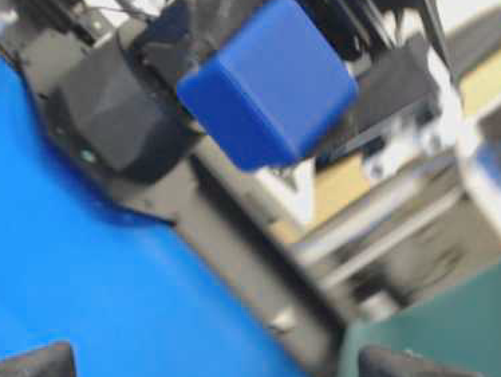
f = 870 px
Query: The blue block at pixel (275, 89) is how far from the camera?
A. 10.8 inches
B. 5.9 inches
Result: A.
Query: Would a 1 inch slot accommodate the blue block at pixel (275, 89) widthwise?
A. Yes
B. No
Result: B.
